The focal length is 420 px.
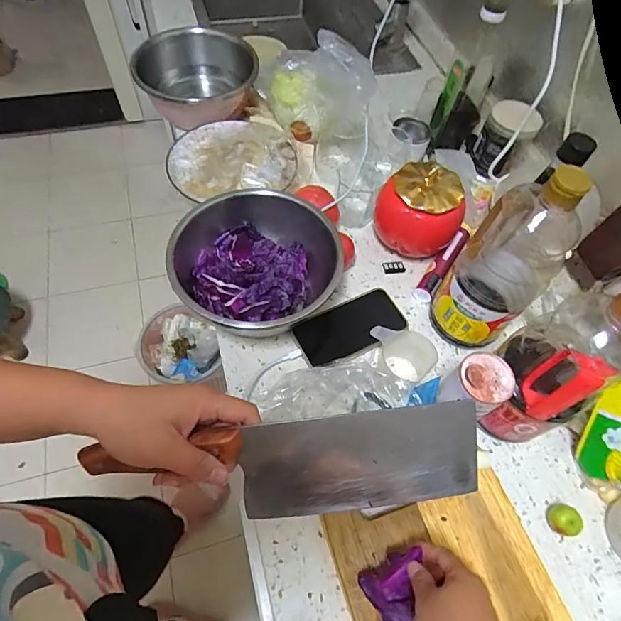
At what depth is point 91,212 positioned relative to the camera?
1639 millimetres

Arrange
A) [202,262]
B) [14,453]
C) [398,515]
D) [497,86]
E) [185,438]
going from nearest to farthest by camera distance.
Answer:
[185,438] → [398,515] → [202,262] → [497,86] → [14,453]

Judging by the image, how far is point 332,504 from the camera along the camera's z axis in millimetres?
336

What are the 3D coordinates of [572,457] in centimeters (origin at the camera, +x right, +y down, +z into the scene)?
(31.9, 17.9, 50.8)

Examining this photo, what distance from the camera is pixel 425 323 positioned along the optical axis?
591 millimetres

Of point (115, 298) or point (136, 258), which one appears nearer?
point (115, 298)

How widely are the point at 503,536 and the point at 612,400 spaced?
0.612 feet

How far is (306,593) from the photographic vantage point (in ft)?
1.38

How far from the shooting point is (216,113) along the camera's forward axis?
28.56 inches

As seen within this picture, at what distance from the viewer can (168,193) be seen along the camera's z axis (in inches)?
65.87

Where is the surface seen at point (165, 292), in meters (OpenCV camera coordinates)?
(-0.527, -0.066, 1.521)

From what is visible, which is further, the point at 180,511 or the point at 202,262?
the point at 180,511

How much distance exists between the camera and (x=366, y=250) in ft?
2.14

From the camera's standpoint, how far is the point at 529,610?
412mm

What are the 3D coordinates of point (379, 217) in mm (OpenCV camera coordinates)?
(103, -137, 617)

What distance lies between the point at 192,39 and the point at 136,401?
0.75m

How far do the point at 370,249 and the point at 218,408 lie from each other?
1.356 ft

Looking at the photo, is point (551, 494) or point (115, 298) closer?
point (551, 494)

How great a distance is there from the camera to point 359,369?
46.9cm

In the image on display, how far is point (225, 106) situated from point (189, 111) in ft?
0.20

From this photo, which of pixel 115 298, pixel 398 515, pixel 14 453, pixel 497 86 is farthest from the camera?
pixel 115 298

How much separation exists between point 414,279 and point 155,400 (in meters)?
0.44

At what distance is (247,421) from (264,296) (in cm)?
24.4
